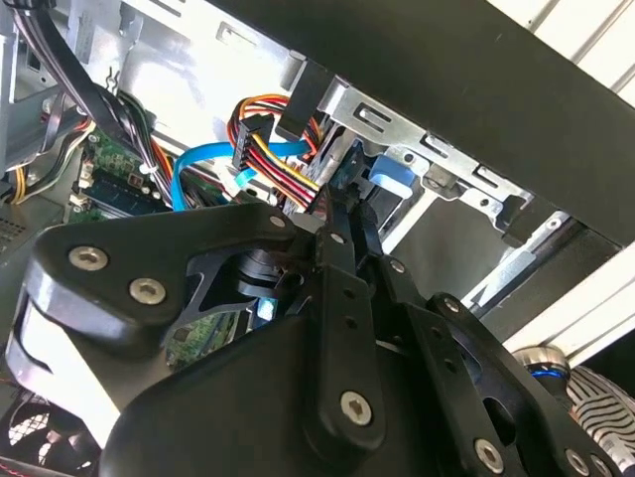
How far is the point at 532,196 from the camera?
0.139m

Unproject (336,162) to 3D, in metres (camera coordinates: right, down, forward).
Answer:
(0.008, -0.029, 0.158)

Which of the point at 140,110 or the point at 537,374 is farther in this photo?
the point at 537,374

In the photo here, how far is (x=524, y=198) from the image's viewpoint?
0.140 metres

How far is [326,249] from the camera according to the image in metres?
0.117

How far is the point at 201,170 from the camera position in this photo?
28.3cm

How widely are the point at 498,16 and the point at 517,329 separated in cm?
12.3

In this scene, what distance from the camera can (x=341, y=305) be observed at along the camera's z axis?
8.9 cm

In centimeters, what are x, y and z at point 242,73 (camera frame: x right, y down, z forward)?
(-5.3, -11.7, 28.2)

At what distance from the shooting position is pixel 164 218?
9.3 centimetres

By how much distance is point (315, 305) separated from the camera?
0.090 m

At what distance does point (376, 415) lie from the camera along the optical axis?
0.066 metres

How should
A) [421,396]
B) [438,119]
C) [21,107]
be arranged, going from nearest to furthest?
[421,396] → [438,119] → [21,107]

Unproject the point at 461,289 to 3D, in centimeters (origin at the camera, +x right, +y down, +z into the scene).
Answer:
(6.6, 2.4, 17.7)

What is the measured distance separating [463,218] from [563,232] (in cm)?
8.3

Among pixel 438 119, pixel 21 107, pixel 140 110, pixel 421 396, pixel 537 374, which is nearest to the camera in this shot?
pixel 421 396

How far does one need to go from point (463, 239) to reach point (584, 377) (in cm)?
39.7

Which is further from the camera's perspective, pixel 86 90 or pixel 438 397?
pixel 86 90

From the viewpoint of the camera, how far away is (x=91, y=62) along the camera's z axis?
0.226 metres

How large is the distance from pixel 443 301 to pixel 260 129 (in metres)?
0.092

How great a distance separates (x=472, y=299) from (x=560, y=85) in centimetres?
9.0

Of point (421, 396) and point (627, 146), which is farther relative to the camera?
point (627, 146)

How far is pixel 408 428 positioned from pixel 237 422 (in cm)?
3.4
